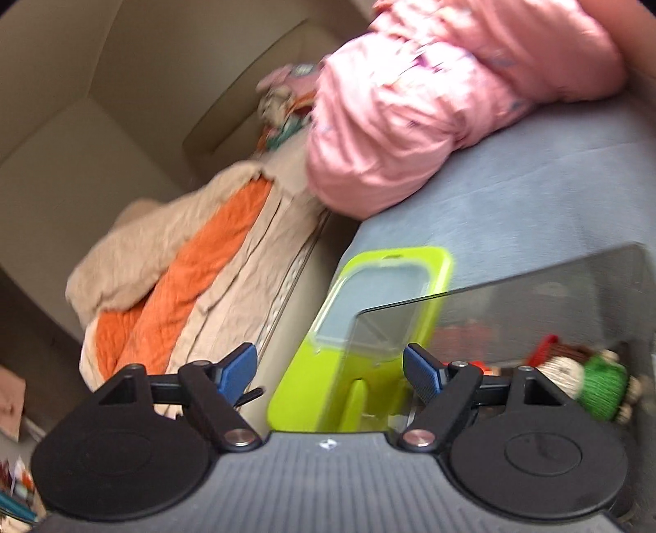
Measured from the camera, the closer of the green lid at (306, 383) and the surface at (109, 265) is the green lid at (306, 383).
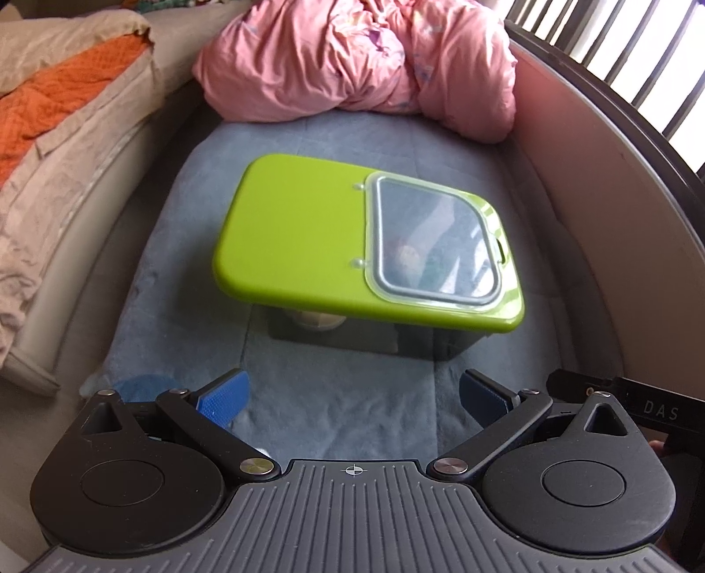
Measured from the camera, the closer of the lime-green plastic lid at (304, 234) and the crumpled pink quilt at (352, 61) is the lime-green plastic lid.
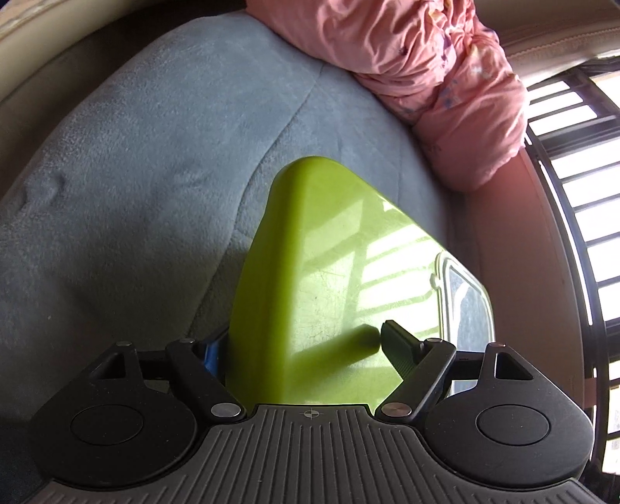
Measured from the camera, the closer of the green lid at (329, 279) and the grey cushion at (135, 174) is the green lid.
